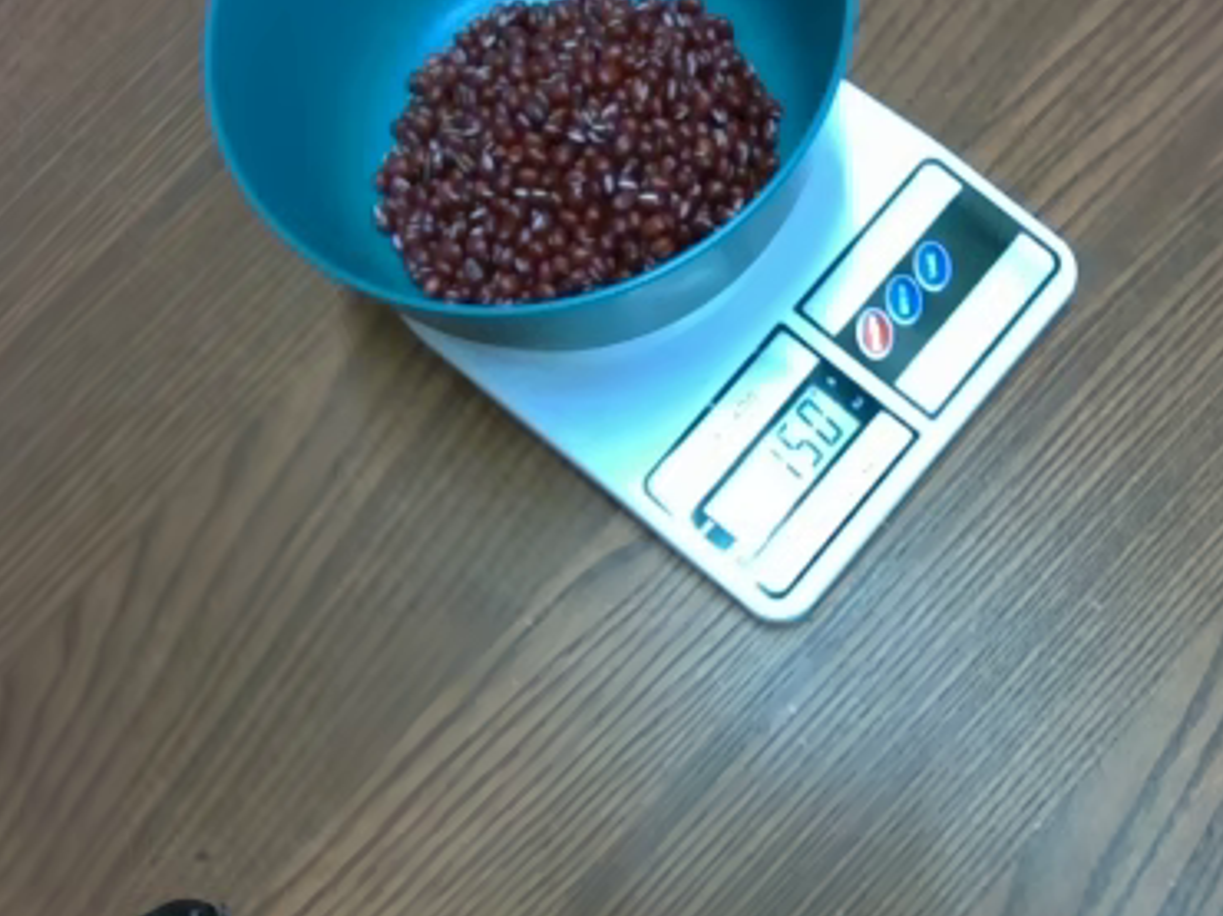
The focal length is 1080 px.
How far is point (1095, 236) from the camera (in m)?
0.353
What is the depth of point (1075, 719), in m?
0.322
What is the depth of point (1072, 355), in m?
0.345
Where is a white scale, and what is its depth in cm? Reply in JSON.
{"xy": [778, 411], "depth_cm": 32.7}
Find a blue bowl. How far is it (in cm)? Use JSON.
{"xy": [315, 51], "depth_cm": 30.2}
